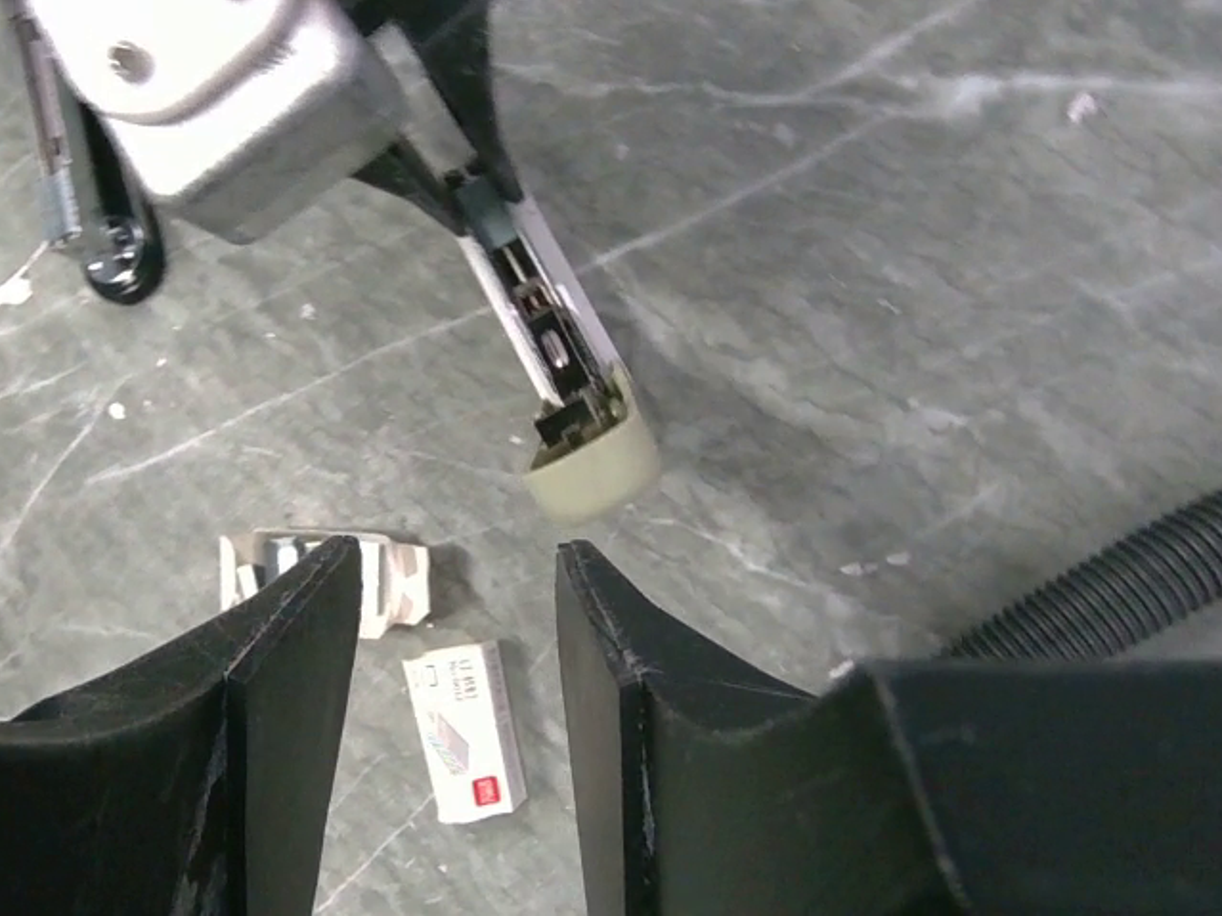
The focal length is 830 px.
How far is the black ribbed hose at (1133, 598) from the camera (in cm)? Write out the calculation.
True size: about 2.5 cm
Opposite edges: (1107, 548), (1152, 636)
Size in pixels = sqrt((1152 - 1107)^2 + (636 - 548)^2) = 99 px
Distance = focal length * true size / size in pixels = 830 * 2.5 / 99 = 21.0 cm
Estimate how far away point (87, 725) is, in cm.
6.7
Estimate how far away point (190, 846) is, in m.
0.066
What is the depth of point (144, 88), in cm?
12.3
